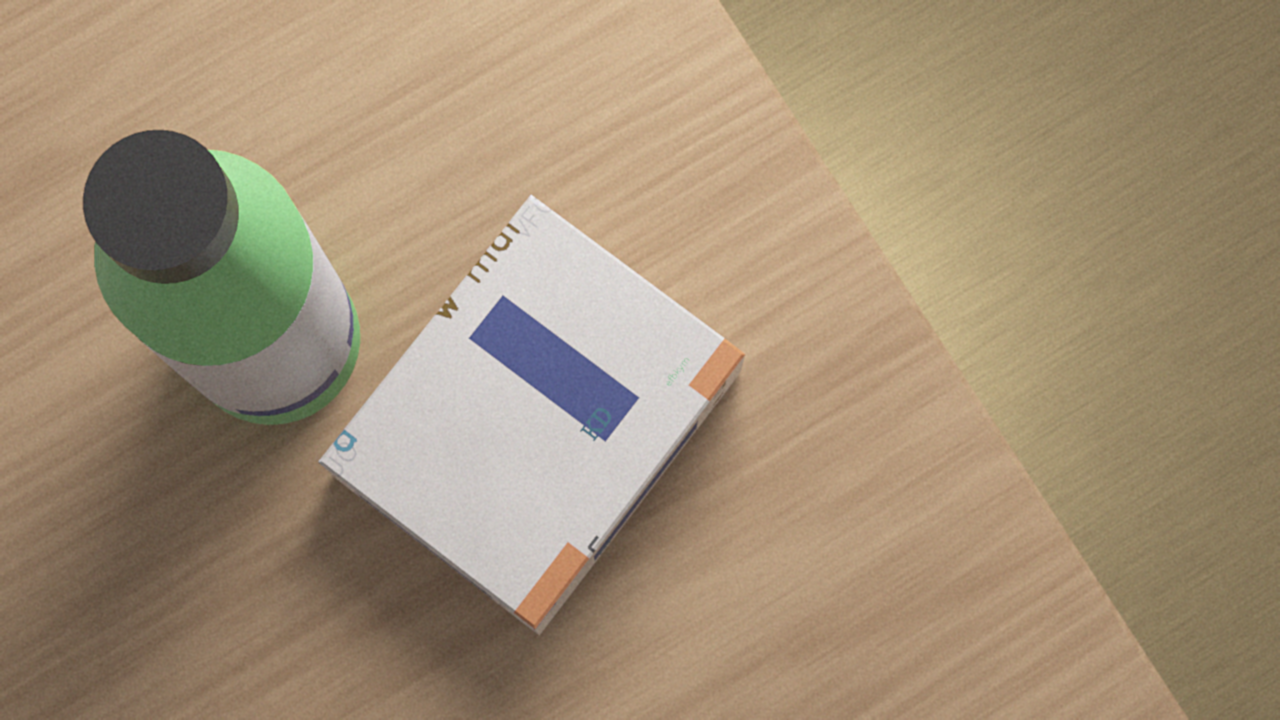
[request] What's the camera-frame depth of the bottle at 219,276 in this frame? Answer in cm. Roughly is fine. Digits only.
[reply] 46
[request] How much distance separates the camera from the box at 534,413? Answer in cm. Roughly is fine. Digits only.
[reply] 55
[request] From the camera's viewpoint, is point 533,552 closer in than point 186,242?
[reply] no
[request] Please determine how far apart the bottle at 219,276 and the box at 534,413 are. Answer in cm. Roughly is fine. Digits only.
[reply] 12
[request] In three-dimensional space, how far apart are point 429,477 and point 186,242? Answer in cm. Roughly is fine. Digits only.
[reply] 13
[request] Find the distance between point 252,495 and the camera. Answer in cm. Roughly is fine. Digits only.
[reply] 58
